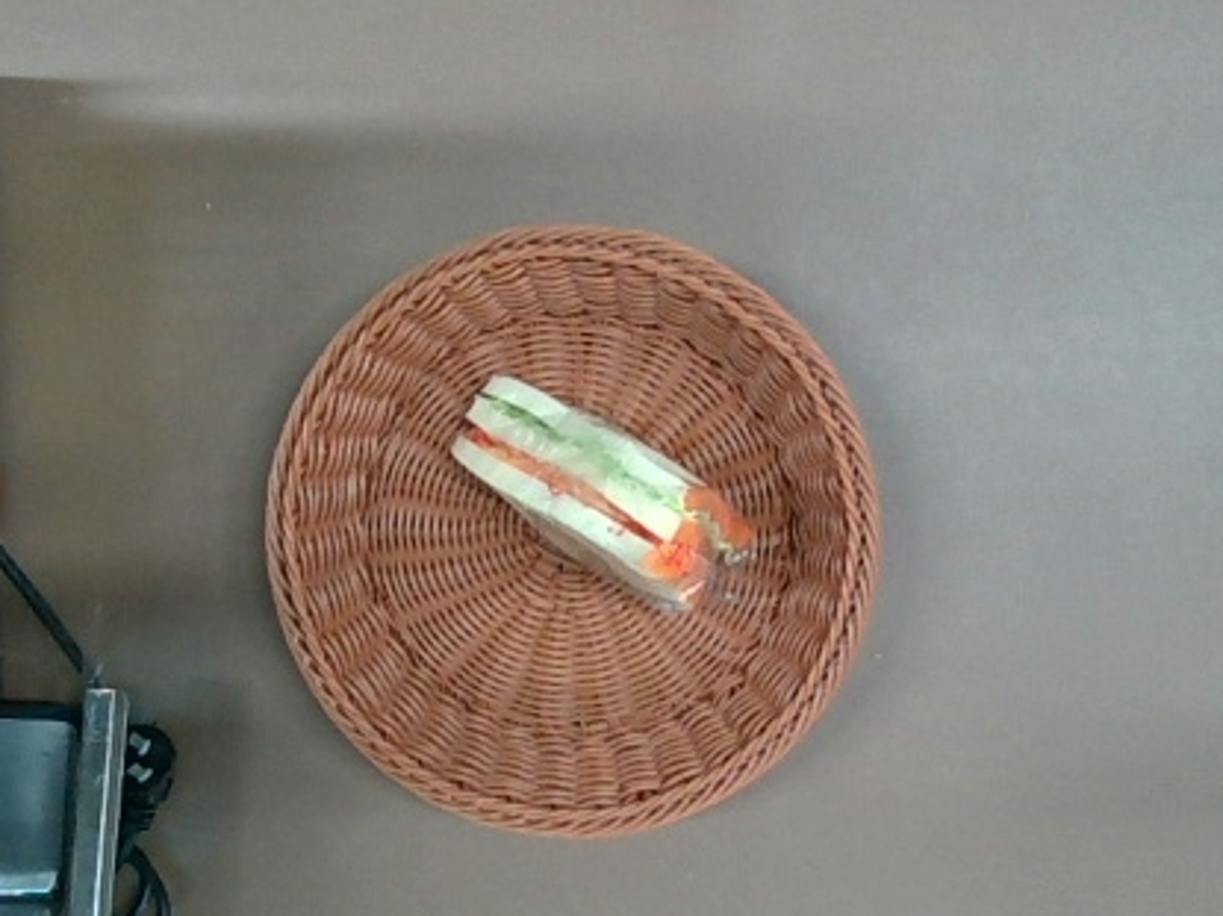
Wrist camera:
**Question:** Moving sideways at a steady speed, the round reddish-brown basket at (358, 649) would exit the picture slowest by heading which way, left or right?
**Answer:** right

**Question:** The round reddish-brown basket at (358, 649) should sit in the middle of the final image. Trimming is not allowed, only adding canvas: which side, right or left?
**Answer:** left

